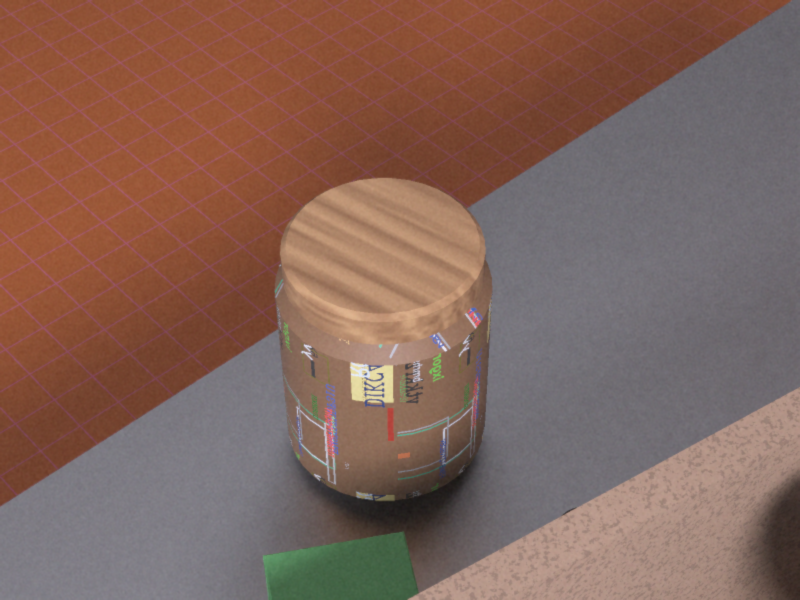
Q1. What depth would a depth sensor at the camera report for the jar at (x=384, y=337)? Measure in mm.
A1. 493

Q2. Which is nearer to us in this shot, pixel (x=290, y=269) or pixel (x=683, y=482)?
A2. pixel (x=683, y=482)

Q3. Which is at less depth: pixel (x=682, y=560) or pixel (x=85, y=260)?
A3. pixel (x=682, y=560)

Q4. Kindly provide the distance between pixel (x=682, y=560) and the jar at (x=384, y=337). Measure in mm.
A4. 121

Q5. Between pixel (x=290, y=269) and pixel (x=85, y=260), how far is it? Measure in mm.
A5. 1088

Q6. Let me know the depth of pixel (x=775, y=492). Measure in mm.
A6. 445

Q7. If I'm looking through this camera, how far away is pixel (x=410, y=238)? Measure in mm.
A7. 512

Q8. What's the camera depth reading for pixel (x=492, y=233)? Measure in mm.
A8. 660

